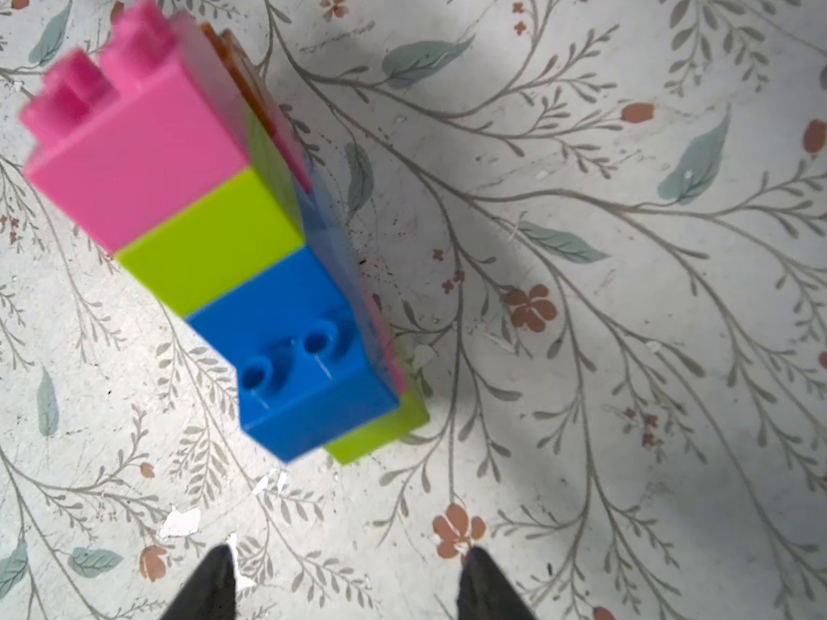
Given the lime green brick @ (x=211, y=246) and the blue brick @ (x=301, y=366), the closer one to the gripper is the blue brick.
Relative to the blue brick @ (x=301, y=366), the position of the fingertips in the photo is lower.
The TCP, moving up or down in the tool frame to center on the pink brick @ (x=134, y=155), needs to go 7.1 cm up.
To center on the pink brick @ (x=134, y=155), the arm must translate left.
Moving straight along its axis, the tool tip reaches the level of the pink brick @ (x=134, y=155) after 2.0 cm.
